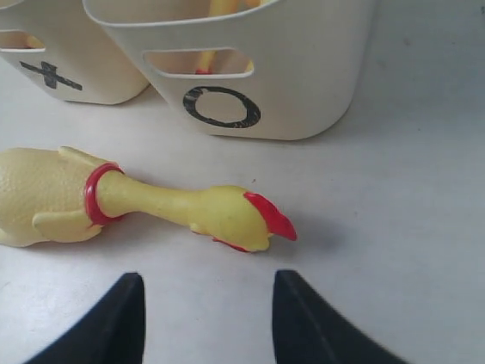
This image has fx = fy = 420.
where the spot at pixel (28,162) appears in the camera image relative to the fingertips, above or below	above
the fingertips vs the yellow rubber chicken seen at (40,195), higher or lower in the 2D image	lower
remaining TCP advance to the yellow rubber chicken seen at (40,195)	22.1 cm
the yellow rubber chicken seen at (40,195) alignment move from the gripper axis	left: 13.2 cm, down: 5.4 cm
